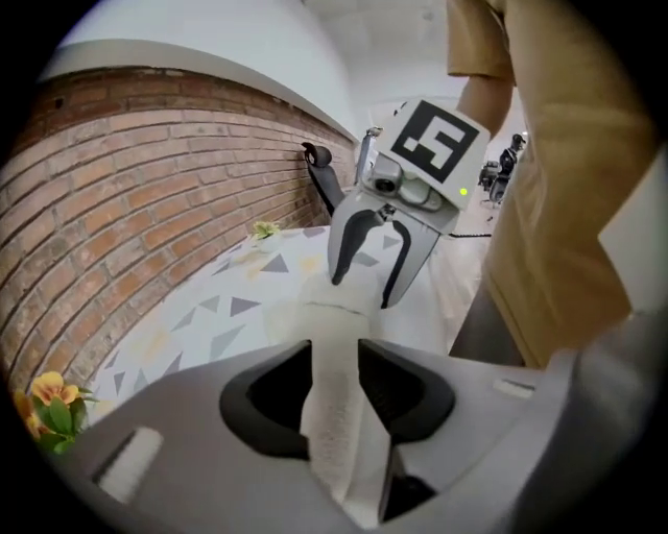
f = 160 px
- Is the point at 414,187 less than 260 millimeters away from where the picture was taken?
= Yes
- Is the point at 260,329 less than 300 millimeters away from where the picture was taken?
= Yes
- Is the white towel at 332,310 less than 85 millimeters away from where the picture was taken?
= No
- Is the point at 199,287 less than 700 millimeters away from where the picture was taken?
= Yes
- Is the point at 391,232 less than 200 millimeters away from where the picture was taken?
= No
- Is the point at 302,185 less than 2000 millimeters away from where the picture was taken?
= Yes
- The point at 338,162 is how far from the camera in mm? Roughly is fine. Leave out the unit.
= 1586
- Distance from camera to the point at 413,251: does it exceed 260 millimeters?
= No
